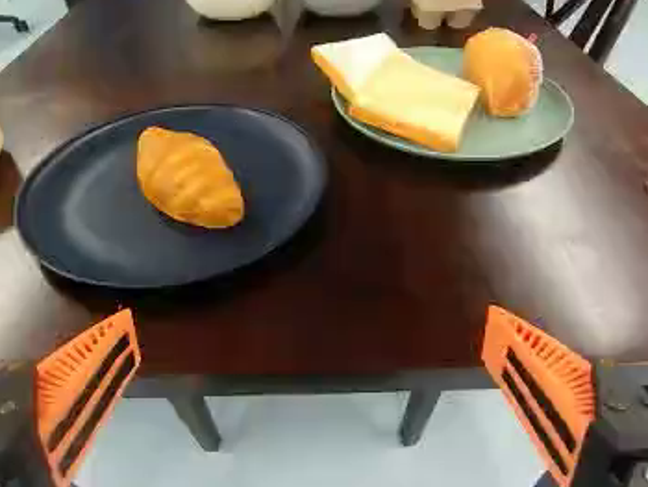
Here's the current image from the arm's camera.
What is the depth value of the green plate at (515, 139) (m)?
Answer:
0.442 m.
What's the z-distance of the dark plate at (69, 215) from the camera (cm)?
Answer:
35.0 cm.
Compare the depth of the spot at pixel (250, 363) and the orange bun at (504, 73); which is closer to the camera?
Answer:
The spot at pixel (250, 363).
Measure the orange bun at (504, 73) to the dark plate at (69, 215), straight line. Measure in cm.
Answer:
43.4 cm.
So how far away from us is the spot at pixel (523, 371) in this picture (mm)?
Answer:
154 mm.
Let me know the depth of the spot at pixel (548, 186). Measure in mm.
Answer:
398 mm.
